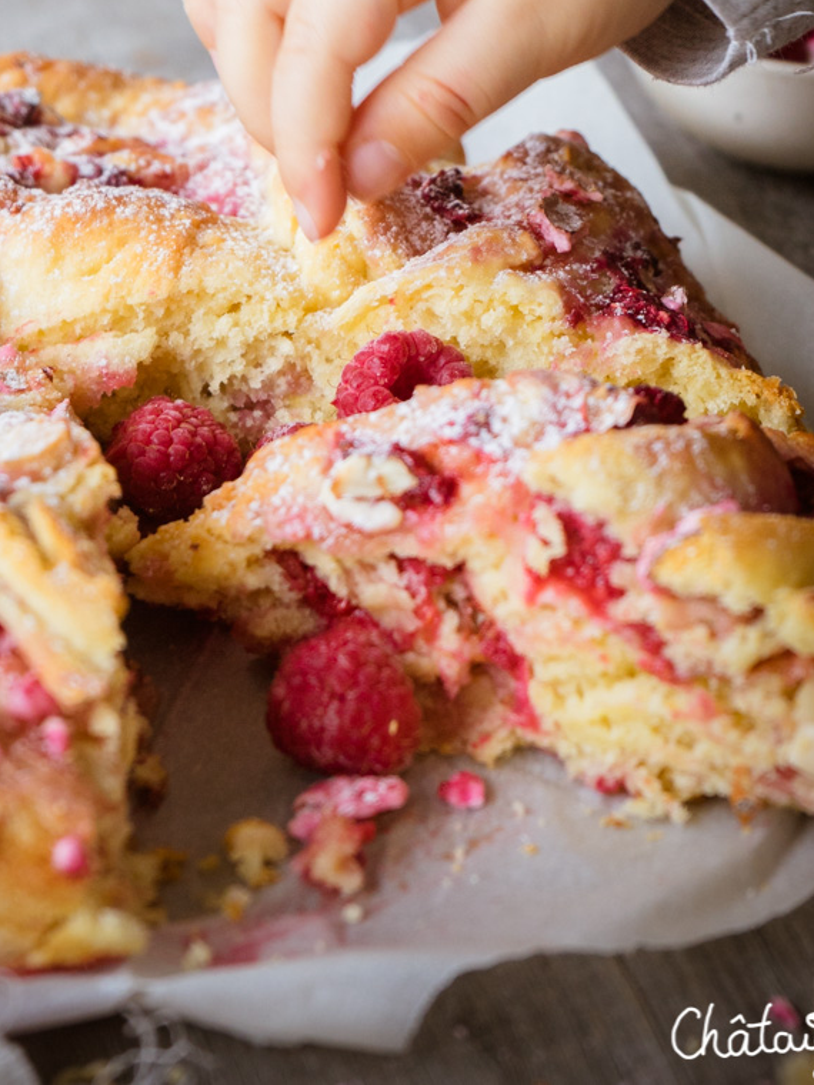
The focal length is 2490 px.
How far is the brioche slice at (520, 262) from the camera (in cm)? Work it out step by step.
Edges: (306, 365), (796, 396)
Real size ≈ 6.9 cm
Apparent size = √((796 - 306)² + (396 - 365)²) = 491 px
Distance = focal length × real size / apparent size = 2490 × 6.9 / 491 = 35.0 cm
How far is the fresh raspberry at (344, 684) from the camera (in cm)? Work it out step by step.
Edges: (354, 612), (354, 774)
Real size ≈ 2.1 cm
Apparent size = 774 - 612 = 162 px
Distance = focal length × real size / apparent size = 2490 × 2.1 / 162 = 32.3 cm
